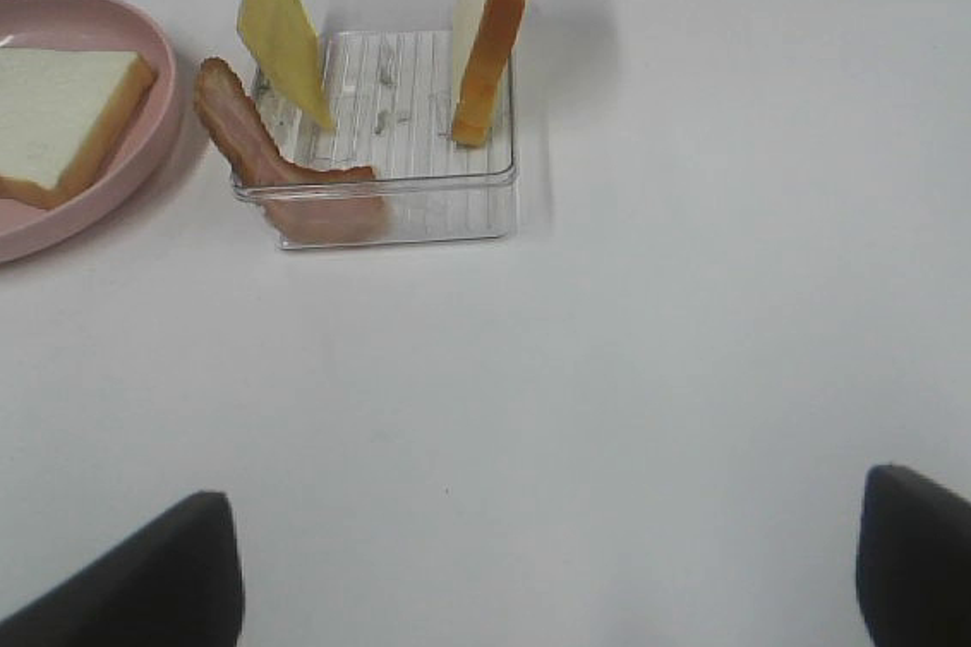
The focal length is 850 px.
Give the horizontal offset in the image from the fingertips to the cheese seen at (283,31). 5.0 inches left
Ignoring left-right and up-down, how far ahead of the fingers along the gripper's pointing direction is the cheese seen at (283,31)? Approximately 15.5 inches
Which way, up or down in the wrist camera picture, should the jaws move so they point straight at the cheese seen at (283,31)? Up
